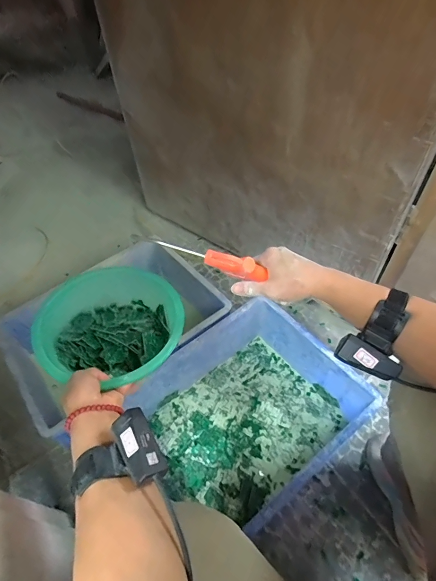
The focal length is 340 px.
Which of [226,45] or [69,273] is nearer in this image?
[226,45]

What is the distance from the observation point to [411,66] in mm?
524

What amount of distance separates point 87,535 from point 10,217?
1.380 metres

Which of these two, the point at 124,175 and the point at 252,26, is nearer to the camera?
the point at 252,26

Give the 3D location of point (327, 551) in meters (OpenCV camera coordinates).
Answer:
(0.209, 0.497, 0.656)

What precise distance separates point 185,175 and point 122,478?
35.25 inches

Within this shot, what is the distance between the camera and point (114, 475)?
34.0 centimetres

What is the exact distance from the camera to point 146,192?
1233mm

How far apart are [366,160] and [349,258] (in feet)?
0.802

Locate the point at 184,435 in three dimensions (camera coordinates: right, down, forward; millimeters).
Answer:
(-76, 329, 781)

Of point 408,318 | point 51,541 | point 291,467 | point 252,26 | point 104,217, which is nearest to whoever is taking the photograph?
point 408,318

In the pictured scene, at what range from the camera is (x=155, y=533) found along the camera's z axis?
1.015 feet

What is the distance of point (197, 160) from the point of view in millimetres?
986

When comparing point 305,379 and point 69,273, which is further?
point 69,273

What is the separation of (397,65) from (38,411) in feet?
2.906

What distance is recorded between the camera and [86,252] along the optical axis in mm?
1278

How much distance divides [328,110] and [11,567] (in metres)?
0.847

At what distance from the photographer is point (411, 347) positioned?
15.21 inches

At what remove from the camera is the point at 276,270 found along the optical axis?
1.432 ft

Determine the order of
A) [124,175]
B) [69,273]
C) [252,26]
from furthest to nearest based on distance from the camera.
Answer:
[124,175] > [69,273] > [252,26]

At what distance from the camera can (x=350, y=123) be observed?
0.643 metres

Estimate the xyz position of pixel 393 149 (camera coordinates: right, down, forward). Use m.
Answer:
(0.322, -0.260, 0.632)

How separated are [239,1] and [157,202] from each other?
671 mm
